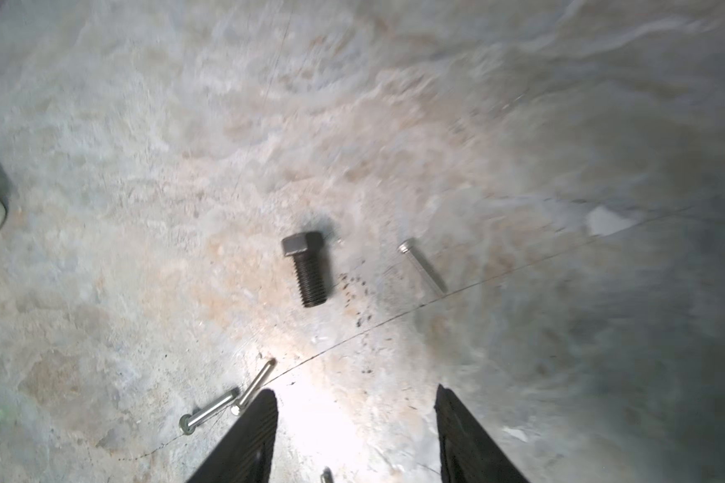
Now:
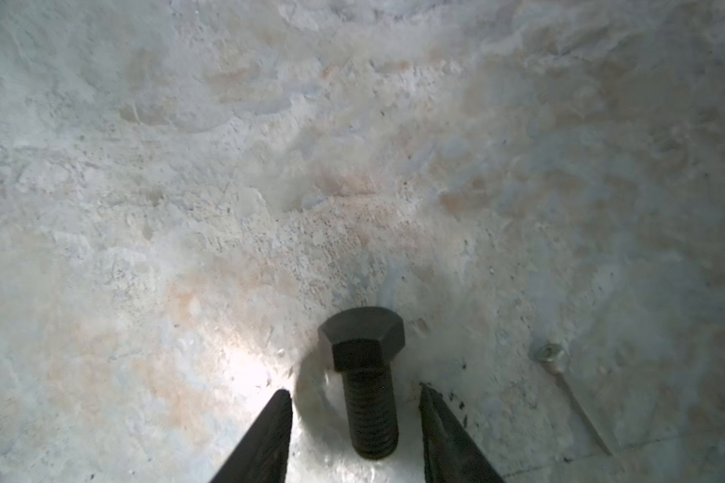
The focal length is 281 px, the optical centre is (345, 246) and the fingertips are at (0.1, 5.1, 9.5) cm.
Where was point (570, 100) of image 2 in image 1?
[407, 115]
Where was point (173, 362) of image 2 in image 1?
[210, 283]
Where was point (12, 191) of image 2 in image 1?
[126, 203]
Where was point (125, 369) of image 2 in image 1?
[184, 291]
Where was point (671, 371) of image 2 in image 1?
[472, 247]
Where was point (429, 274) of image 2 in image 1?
[342, 214]
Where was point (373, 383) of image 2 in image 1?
[305, 260]
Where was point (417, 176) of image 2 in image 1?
[333, 164]
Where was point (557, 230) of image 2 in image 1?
[406, 181]
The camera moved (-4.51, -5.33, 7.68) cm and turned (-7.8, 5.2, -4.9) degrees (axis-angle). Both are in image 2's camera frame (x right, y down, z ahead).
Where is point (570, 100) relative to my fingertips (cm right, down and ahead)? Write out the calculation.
In image 1: (407, 115)
Lens distortion: small
Corrected for the turn = (407, 115) rotated by (7.8, -5.2, 4.9) degrees = (398, 73)
Parallax in x = 398 - 570 = -172 px
Pixels from centre = 398 - 345 = 53 px
Depth = (focal length · move right - pixels from centre · move ahead) / parallax = (281 · (-4.51) - 53 · 7.68) / (-172) = (-1267.31 - 407.04) / (-172) = -1674.35 / (-172) = 9.7 cm
Right of the camera ≈ 7.7 cm
Down from the camera ≈ -4.7 cm
From the fingertips = (right, down, depth) - fingertips = (7.7, -4.7, 9.7) - (0.1, 5.1, 9.5) = (7.6, -9.8, 0.2) cm
Between the fingers? no
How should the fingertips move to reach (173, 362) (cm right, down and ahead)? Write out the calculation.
In image 1: (210, 283)
Lens distortion: small
Corrected for the turn = (210, 283) rotated by (7.8, -5.2, 4.9) degrees = (177, 232)
Parallax in y = 232 - 362 = -130 px
Pixels from centre = 232 - 246 = -14 px
Depth = (focal length · move down - pixels from centre · move ahead) / parallax = (281 · (-5.33) - (-14) · 7.68) / (-130) = (-1497.73 - (-107.52)) / (-130) = -1390.21 / (-130) = 10.7 cm
Right of the camera ≈ -6.6 cm
Down from the camera ≈ 4.1 cm
From the fingertips = (right, down, depth) - fingertips = (-6.6, 4.1, 10.7) - (0.1, 5.1, 9.5) = (-6.7, -1.0, 1.2) cm
Between the fingers? no
